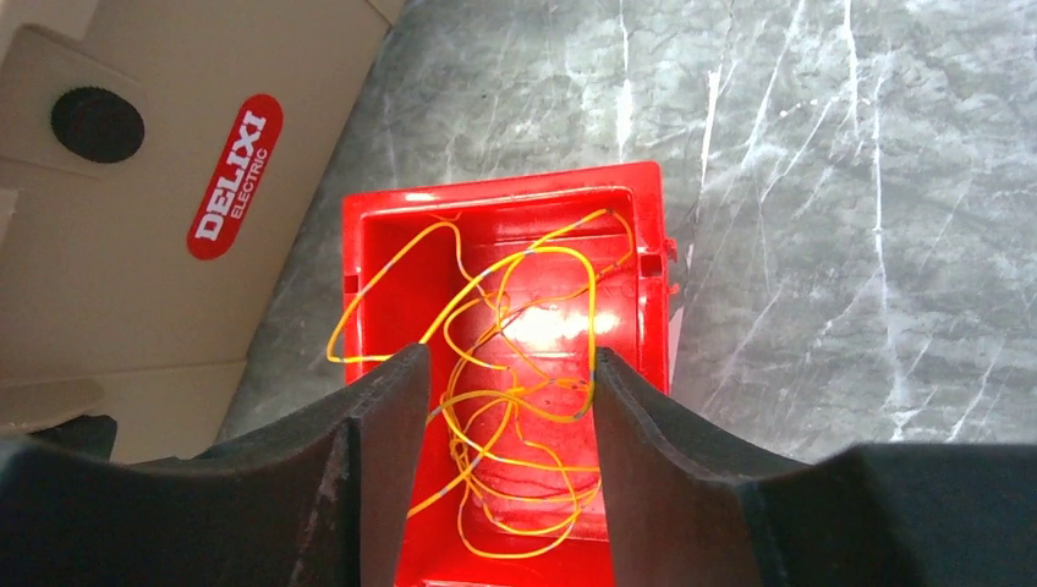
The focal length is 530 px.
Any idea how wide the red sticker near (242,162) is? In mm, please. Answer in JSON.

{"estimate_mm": 20}

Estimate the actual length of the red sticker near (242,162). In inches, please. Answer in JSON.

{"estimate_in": 3.1}

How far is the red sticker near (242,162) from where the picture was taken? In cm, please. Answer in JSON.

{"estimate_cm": 23.3}

